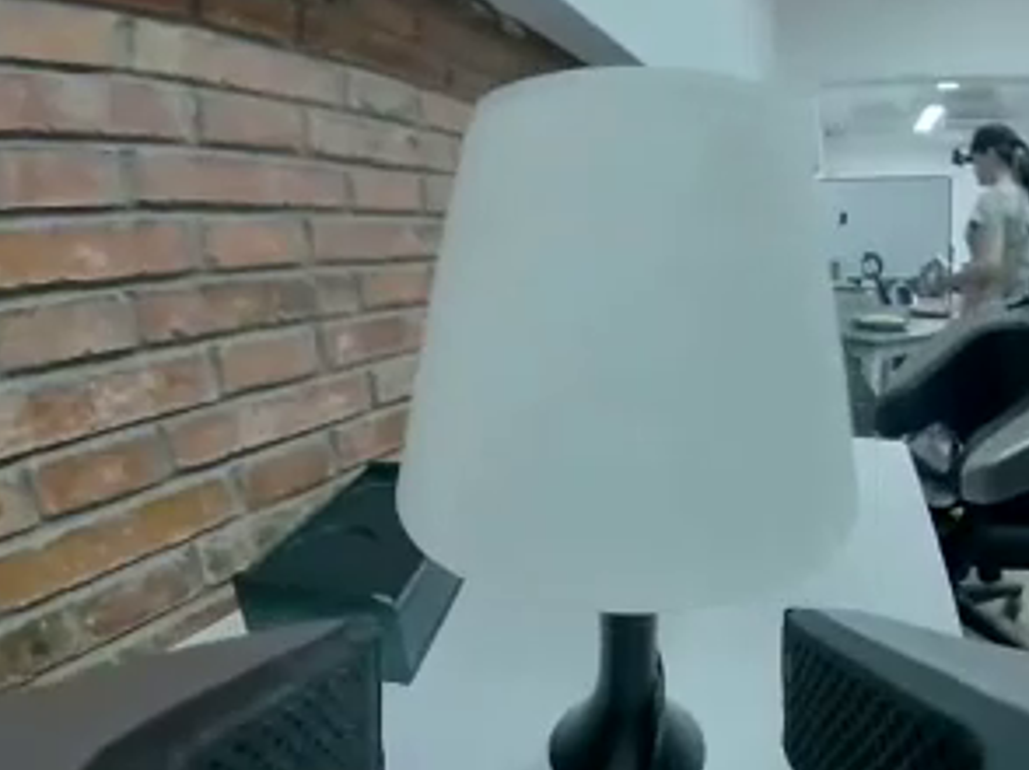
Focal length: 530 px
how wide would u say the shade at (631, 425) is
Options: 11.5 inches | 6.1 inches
6.1 inches

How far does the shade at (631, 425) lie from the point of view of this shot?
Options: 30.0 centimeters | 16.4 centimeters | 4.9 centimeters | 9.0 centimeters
16.4 centimeters

